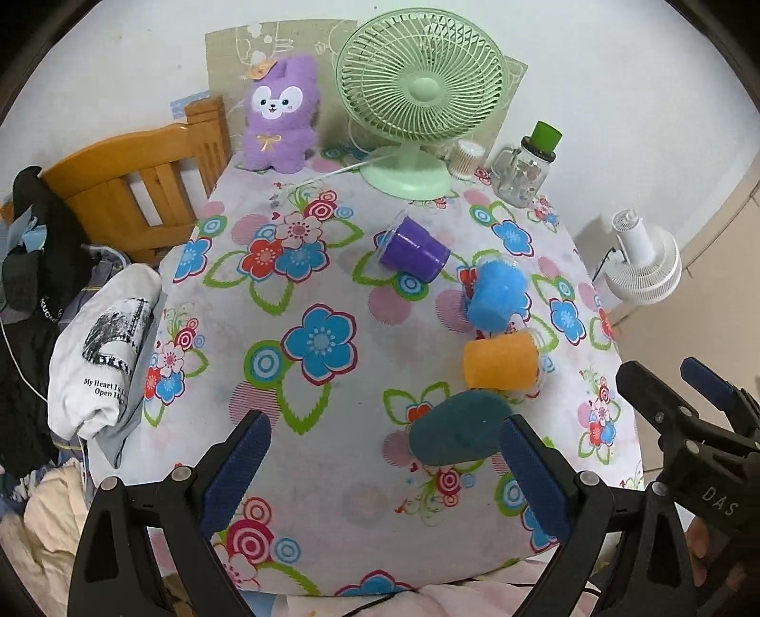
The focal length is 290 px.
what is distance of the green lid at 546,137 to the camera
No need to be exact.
Looks like 38cm.
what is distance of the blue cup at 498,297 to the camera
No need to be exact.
Looks like 33cm.
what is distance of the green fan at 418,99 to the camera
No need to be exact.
Looks like 27cm.
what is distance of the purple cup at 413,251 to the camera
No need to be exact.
Looks like 34cm.
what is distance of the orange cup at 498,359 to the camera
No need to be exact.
Looks like 29cm.
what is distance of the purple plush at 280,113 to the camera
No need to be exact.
Looks like 36cm.
